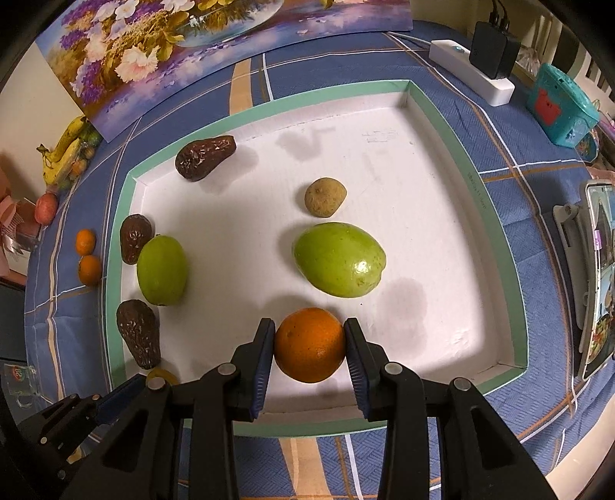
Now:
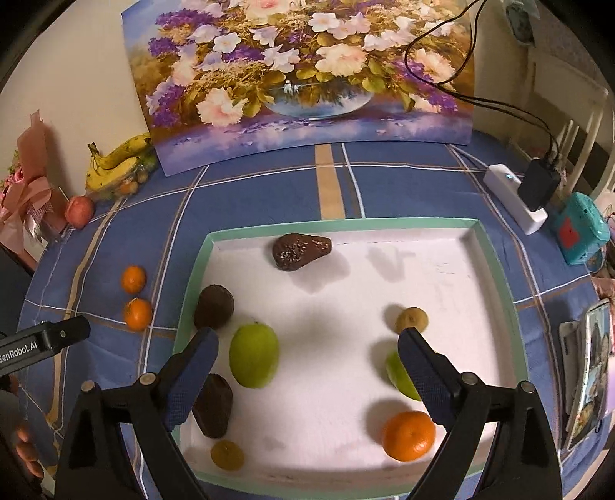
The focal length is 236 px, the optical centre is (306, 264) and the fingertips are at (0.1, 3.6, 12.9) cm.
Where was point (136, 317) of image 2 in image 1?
[87, 273]
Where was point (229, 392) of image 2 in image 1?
[150, 316]
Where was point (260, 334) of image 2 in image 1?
[156, 244]
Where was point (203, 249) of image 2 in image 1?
[125, 188]
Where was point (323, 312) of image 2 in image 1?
[229, 211]
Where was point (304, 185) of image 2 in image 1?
[218, 99]
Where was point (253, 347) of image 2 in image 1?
[151, 259]
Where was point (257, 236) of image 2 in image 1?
[168, 158]
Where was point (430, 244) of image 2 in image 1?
[355, 116]
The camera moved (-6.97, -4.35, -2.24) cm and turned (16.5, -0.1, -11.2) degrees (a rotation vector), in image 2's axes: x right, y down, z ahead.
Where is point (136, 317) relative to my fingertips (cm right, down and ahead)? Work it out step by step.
In image 1: (87, 273)
Lens distortion: too large to triangulate
Estimated depth ≈ 19.8 cm
Right of the camera ≈ -18.0 cm
Down from the camera ≈ 5.7 cm
Offset = (right, down, depth) - fingertips = (-18.0, 5.7, 19.8) - (0.1, 3.6, 12.9) = (-18.1, 2.1, 6.9) cm
Between the fingers? no
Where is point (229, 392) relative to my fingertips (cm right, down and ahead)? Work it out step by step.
In image 1: (150, 316)
Lens distortion: too large to triangulate
Estimated depth ≈ 15.8 cm
Right of the camera ≈ -6.0 cm
Down from the camera ≈ 10.0 cm
Offset = (right, down, depth) - fingertips = (-6.0, 10.0, 15.8) - (0.1, 3.6, 12.9) = (-6.1, 6.4, 2.9) cm
Between the fingers? no
